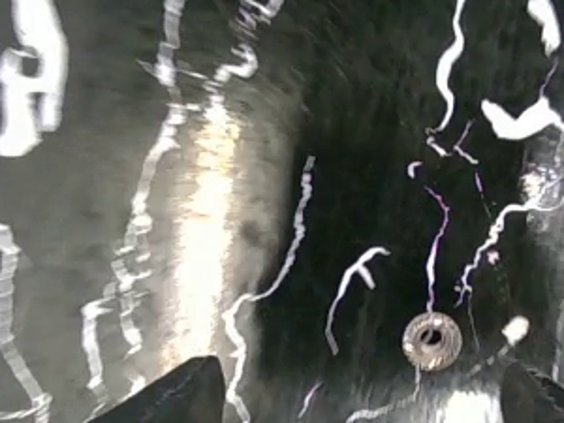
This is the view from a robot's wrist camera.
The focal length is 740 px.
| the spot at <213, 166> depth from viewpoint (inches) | 6.7 |
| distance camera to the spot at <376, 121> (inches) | 6.4 |
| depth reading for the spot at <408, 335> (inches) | 6.5 |
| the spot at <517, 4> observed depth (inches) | 6.1 |
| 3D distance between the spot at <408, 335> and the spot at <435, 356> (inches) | 0.3 |
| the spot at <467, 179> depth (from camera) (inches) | 6.3 |
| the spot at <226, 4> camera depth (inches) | 6.4 |
